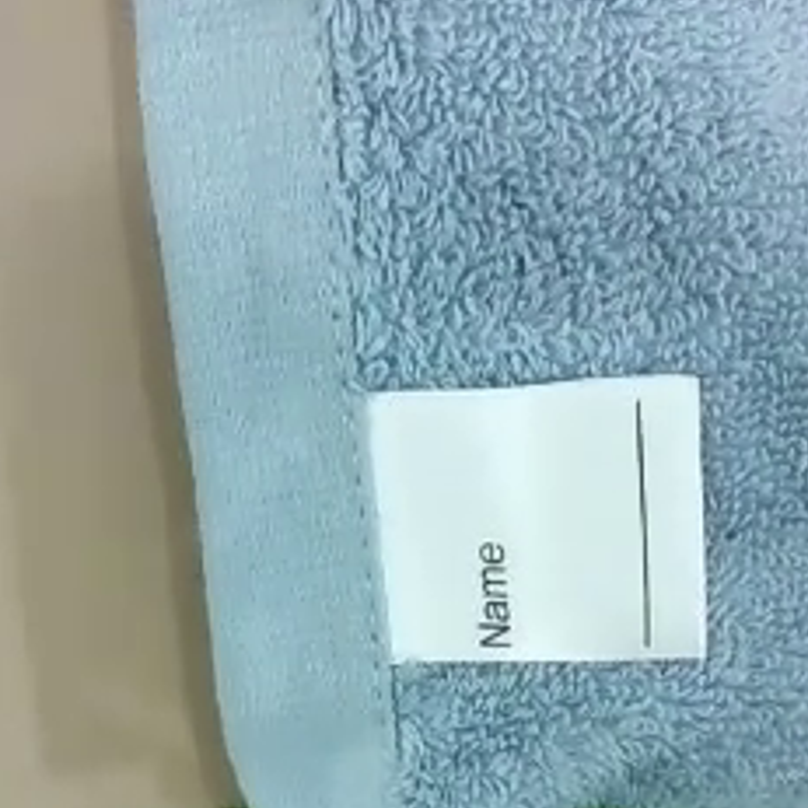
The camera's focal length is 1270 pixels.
1. In this picture, how far from the camera is the square label at (536, 519)? Give it in millimeters.
134
2. Would a 15 mm slot accommodate the square label at (536, 519) widthwise? Reply YES or NO.
NO
